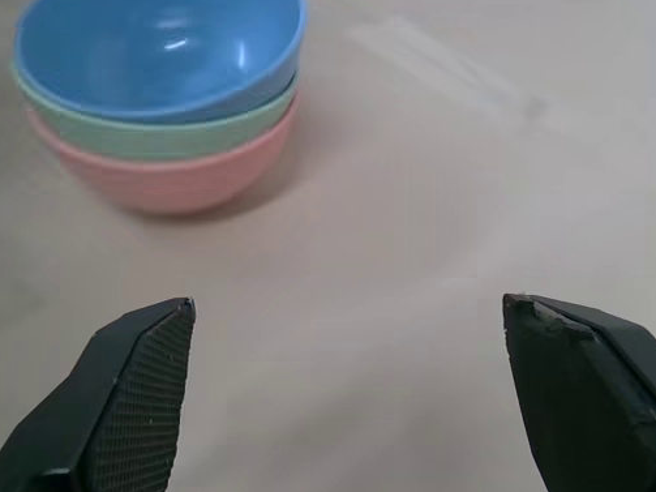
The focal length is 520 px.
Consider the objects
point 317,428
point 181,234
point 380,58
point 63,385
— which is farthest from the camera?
point 380,58

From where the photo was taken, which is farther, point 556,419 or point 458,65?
point 458,65

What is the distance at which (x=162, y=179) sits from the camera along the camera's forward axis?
0.731 feet

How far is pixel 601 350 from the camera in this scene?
72mm

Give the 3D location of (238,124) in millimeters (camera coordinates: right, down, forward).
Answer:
(-38, -51, 218)

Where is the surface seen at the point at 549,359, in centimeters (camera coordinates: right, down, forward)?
(3.5, 1.8, 8.3)

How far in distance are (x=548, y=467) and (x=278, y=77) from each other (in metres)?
0.189

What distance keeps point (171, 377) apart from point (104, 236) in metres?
0.197

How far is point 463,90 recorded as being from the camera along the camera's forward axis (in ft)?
1.278

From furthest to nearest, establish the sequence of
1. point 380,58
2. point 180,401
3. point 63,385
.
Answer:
point 380,58 > point 180,401 > point 63,385

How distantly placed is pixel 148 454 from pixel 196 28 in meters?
0.275

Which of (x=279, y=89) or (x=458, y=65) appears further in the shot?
(x=458, y=65)

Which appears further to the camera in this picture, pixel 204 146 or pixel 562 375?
pixel 204 146

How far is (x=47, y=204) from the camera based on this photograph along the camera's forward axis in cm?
26.9

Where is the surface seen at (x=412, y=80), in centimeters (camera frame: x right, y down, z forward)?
(6.3, -12.4, 39.0)

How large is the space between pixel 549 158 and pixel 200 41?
0.234 m

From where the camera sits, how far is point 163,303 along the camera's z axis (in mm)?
96

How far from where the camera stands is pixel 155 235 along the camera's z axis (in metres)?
0.262

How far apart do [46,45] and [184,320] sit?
0.693 ft

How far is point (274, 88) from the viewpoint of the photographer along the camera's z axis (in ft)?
0.745

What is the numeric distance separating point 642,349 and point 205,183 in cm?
19.4

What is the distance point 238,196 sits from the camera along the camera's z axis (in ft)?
0.940

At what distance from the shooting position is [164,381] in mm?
81
